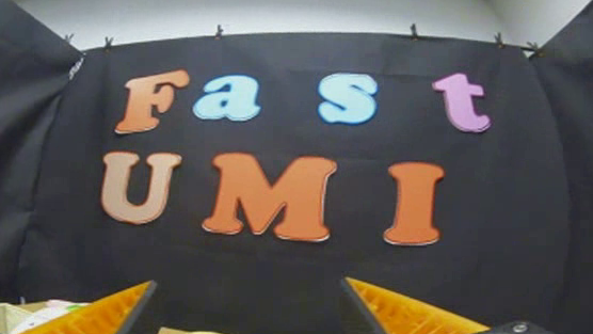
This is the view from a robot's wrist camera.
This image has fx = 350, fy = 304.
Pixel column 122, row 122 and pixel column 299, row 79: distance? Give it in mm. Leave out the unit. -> 586
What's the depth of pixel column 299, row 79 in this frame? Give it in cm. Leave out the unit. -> 100.5
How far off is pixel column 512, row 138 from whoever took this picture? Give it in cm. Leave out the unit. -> 90.9
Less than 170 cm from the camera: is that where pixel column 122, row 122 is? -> yep
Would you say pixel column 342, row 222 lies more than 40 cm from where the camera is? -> yep
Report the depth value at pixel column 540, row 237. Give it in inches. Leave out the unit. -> 32.3
